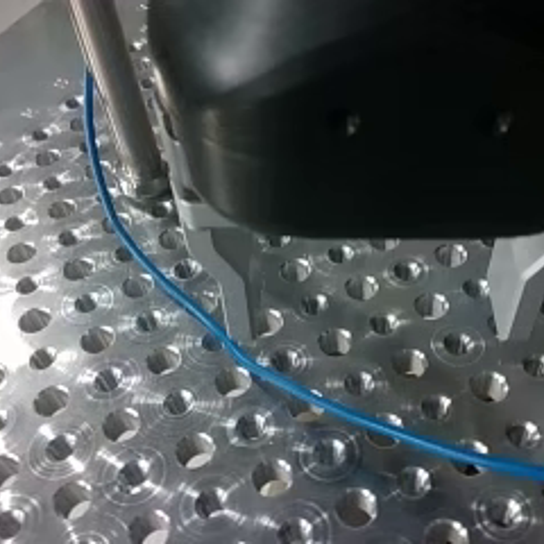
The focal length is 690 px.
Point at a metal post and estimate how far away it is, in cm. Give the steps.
Position in the image: (94, 28)
Edges: (103, 101), (140, 90)
Size in pixels = √((140 − 103)² + (101 − 90)²) = 39 px
True size ≈ 1.1 cm
Distance from the camera = focal length × true size ÷ size in pixels = 690 × 1.1 ÷ 39 = 19.5 cm
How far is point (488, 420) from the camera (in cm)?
16.3
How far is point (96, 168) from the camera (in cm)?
22.7
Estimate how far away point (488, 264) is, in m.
0.191
